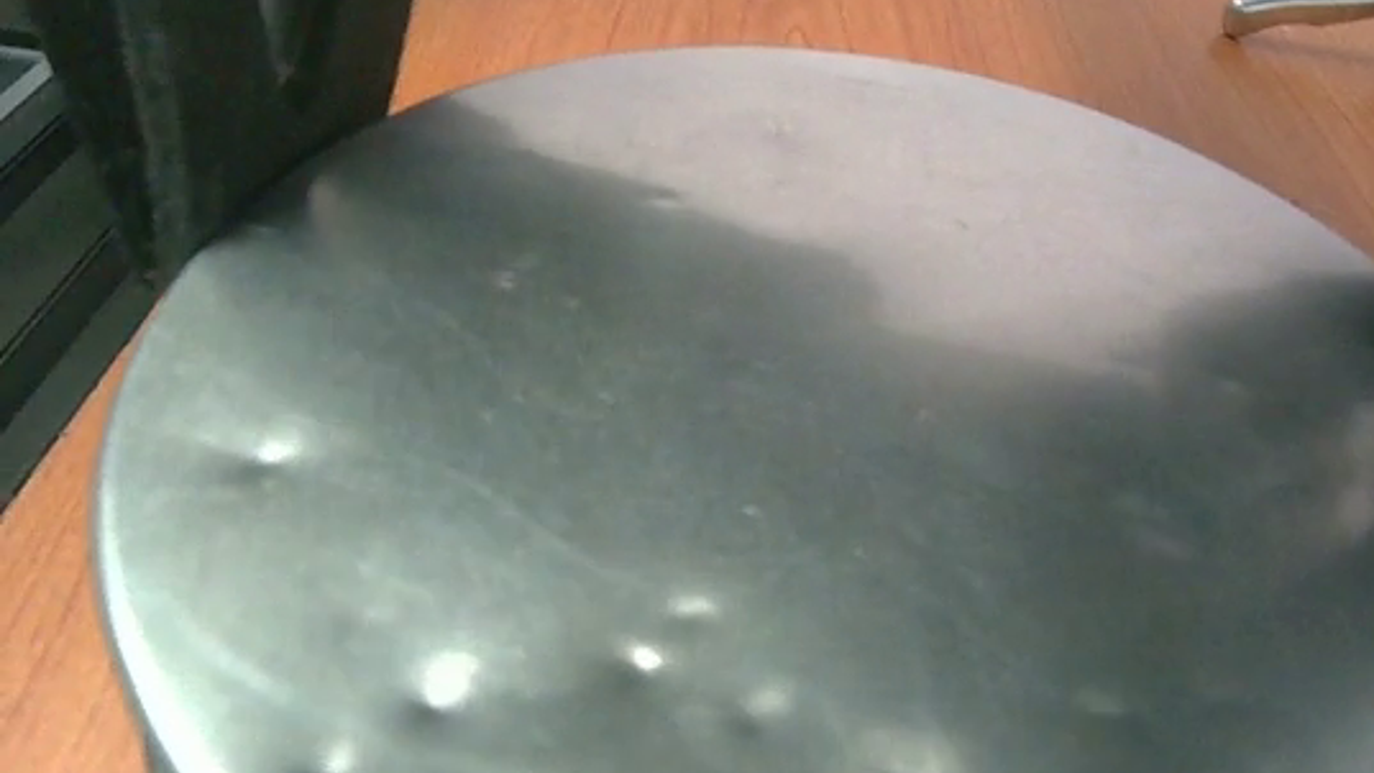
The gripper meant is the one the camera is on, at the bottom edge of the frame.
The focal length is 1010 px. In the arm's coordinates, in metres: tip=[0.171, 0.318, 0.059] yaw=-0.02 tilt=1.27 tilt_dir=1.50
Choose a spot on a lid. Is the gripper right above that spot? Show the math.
Lid: pixel (845, 531)
Going straight down, the gripper lands at: (831, 755)
Error right in the image ≈ -0.008 m
Error up in the image ≈ -0.014 m (measured in the arm's xy plane; from this camera angle, the point appears above the landing spot)
Image right, in the arm's axes = (cos(yaw), sin(yaw)) = (cos(-0.02), sin(-0.02)) = (1.000, -0.020)
Image up, in the arm's axes = (-sin(yaw), cos(yaw)) = (0.020, 1.000)
Move = error right × image right + error up × image up = -0.008 × (1.000, -0.020) + (-0.014) × (0.020, 1.000) = (-0.008, -0.014) m
New position = tip + move = (0.171, 0.318) + (-0.008, -0.014) = (0.163, 0.304) m
Length of the move = √((-0.008)² + (-0.014)²) = 0.016 m
Lined up (within 0.02 m)? 0.016 < 0.02, so yes
